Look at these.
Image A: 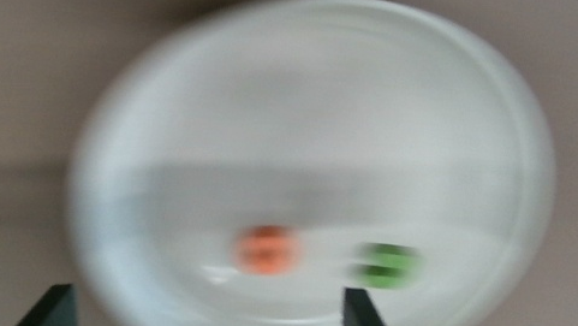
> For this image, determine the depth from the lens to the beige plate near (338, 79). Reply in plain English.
From the look of it, the beige plate near (338, 79) is 196 mm from the camera.
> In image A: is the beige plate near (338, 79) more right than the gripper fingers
yes
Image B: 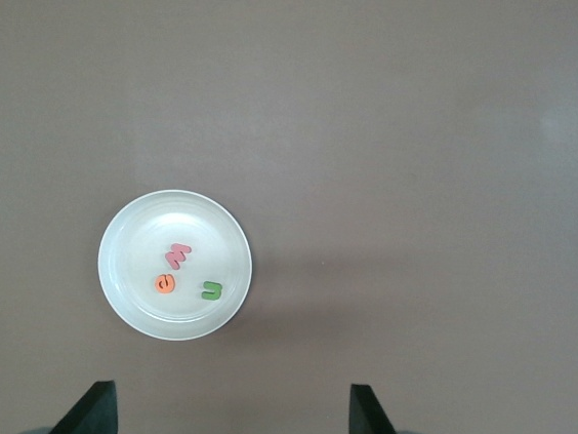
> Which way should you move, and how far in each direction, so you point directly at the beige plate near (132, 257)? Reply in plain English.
The planar move that aligns the end effector with the beige plate near (132, 257) is 160 mm left and 5 mm up.
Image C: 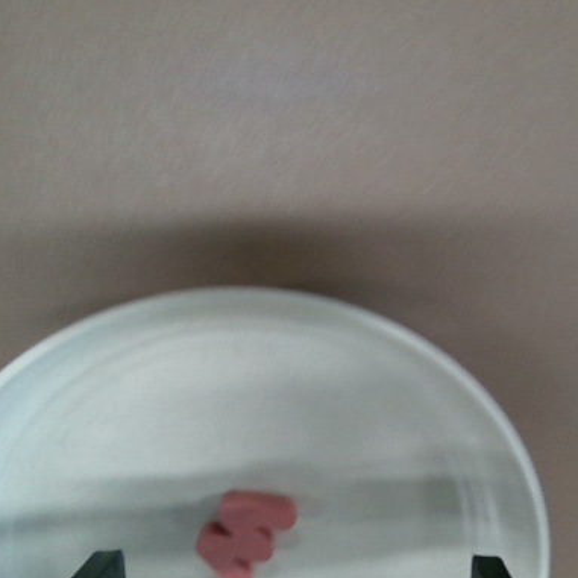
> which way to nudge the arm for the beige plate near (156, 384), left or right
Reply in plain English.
To reach the beige plate near (156, 384), the hand has to go left.
